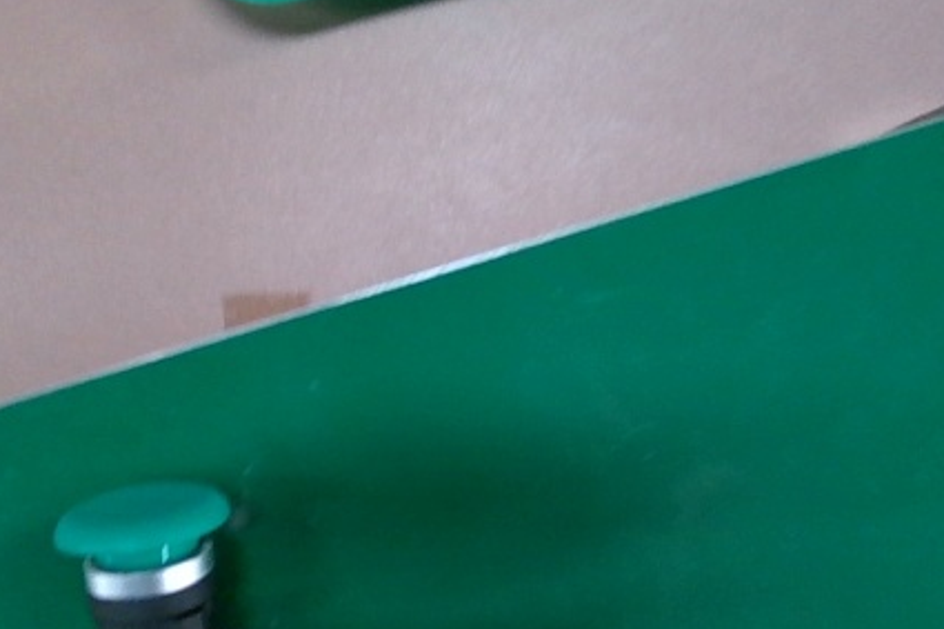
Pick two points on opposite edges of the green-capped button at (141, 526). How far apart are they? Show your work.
Actual size ≈ 3.9 cm
Edge pixels: (56, 526), (218, 526)
Size in the image = 218 - 56 = 162 px
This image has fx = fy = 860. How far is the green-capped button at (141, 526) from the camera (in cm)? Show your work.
Depth = focal length × actual size / size in the image = 860 × 3.9 / 162 = 20.7 cm
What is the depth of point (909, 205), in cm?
20.3
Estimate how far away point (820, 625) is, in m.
0.210
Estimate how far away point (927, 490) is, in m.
0.208
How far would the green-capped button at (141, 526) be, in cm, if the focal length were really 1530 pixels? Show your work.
Depth = focal length × actual size / size in the image = 1530 × 3.9 / 162 = 36.8 cm
